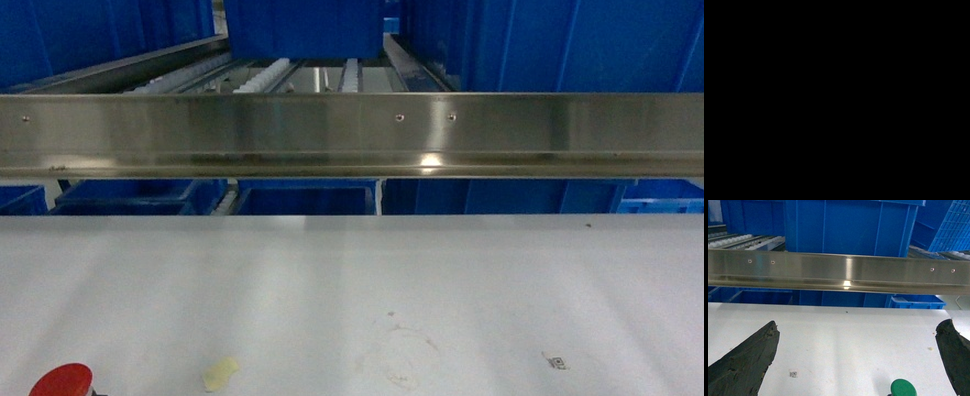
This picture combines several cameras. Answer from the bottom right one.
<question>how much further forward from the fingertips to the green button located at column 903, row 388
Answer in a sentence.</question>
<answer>The remaining forward travel before the fingers are even with the green button located at column 903, row 388 is 10.0 cm.</answer>
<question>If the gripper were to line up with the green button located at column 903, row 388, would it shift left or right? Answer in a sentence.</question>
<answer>Relative to the gripper, the green button located at column 903, row 388 is on the right.</answer>
